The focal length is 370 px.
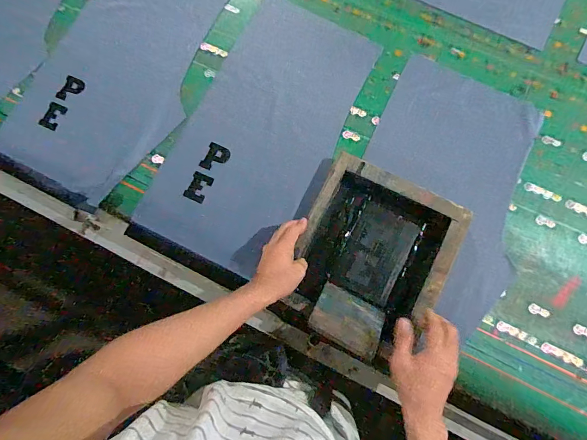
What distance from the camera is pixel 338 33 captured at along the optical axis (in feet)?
2.443

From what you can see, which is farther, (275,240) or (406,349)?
(275,240)

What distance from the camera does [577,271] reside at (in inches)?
24.67

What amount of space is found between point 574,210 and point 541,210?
0.057m

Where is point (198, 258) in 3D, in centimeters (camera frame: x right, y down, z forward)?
(-17.4, 7.1, 66.8)

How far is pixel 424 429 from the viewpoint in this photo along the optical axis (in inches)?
18.09

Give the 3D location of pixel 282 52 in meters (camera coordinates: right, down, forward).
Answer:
(-0.023, -0.334, 0.728)

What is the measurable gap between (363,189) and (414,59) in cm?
29.6

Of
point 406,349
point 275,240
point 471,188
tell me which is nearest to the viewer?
point 406,349

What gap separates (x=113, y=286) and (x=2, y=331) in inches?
6.04

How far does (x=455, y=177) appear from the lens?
684 mm

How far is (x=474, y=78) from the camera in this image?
71.6 centimetres

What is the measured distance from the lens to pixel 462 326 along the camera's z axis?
0.629 metres

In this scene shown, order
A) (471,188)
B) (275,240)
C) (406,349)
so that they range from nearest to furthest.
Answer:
(406,349)
(275,240)
(471,188)

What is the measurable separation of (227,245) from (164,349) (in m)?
0.251

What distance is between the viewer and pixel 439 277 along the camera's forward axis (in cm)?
59.3

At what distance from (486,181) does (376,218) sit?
0.217 m

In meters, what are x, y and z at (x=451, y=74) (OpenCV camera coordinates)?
(0.309, -0.286, 0.716)

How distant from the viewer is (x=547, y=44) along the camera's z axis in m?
0.725

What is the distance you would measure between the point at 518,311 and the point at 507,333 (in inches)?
1.67

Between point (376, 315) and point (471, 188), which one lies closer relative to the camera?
point (376, 315)

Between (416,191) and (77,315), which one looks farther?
(416,191)

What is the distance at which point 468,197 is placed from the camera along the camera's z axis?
2.207ft
